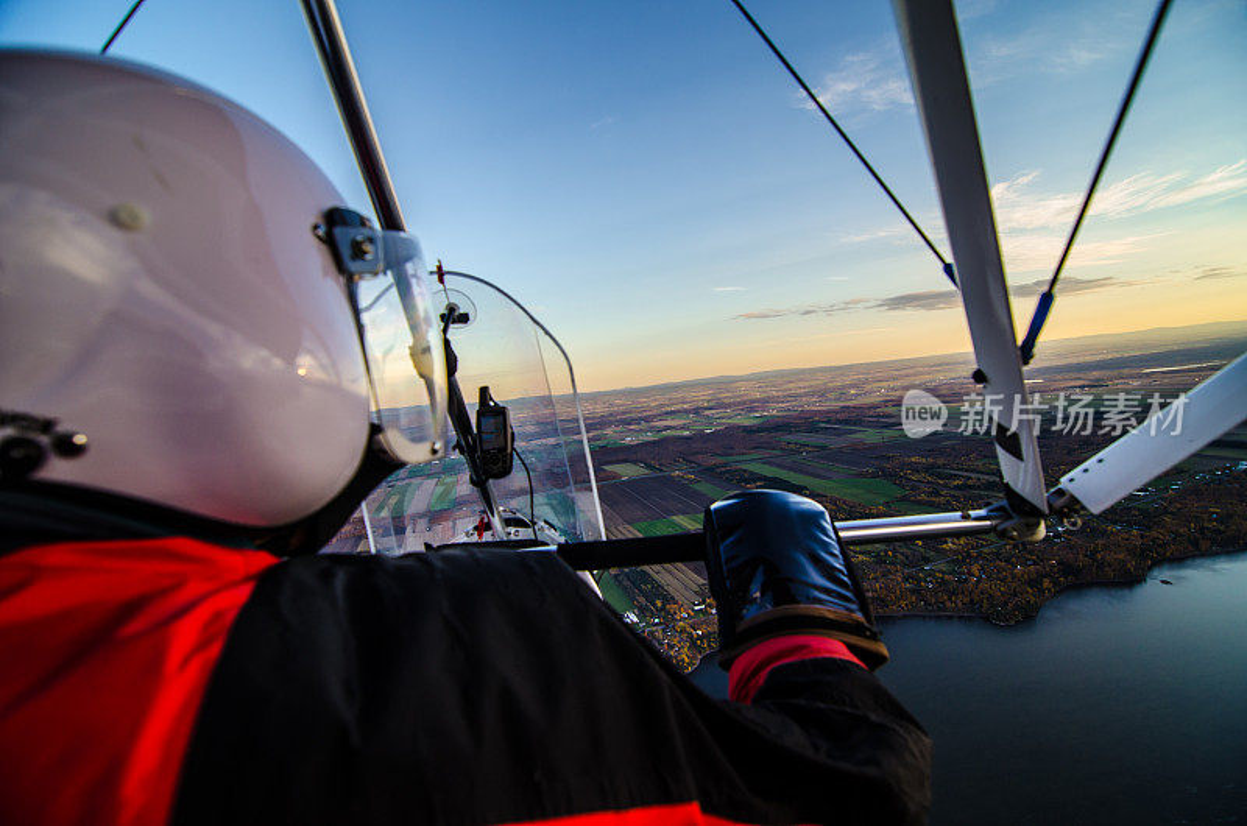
Going straight from the black leather glove @ (783,575) to the spot at pixel (91,170) covers 57.9 centimetres.
From where the picture was taken, the windshield @ (536,441) is about 101.5 centimetres away.
Looking through the camera, the gps device @ (494,437) is about 88.2 centimetres away.
The segment joining the gps device @ (494,437) and the windshield @ (536,441) has a length of 14.1 centimetres.
Weighing the spot at pixel (465,647) against the red sleeve cuff @ (775,656) for camera distance, the nearer is the spot at pixel (465,647).
Between the red sleeve cuff @ (775,656) and the spot at pixel (13,356), the distance is 55.7 centimetres.
Weighing the spot at pixel (532,457) against the spot at pixel (13,356) for camera distance, the nearer is the spot at pixel (13,356).
Along the camera's viewing axis, the black leather glove @ (783,575) is 49.2 centimetres out.
